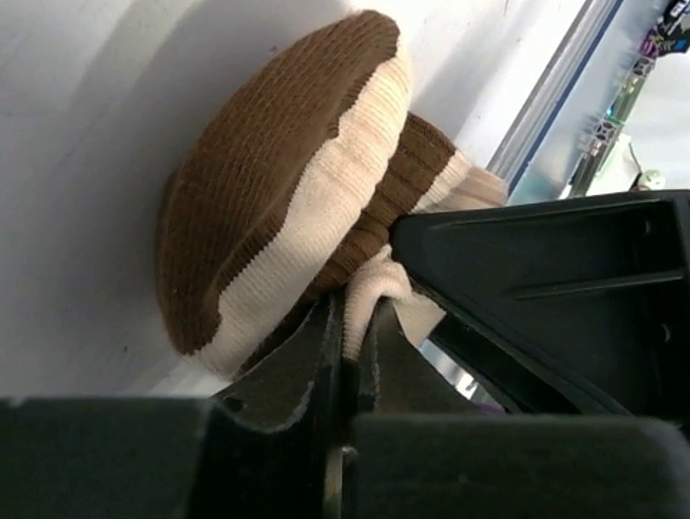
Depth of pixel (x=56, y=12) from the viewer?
Approximately 2.7 inches.
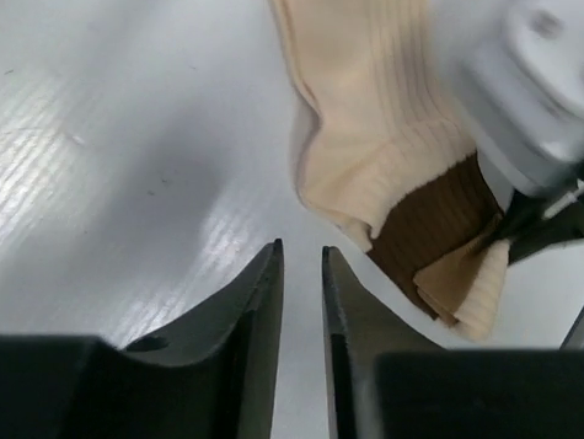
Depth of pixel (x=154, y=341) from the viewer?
Approximately 3.0 inches.
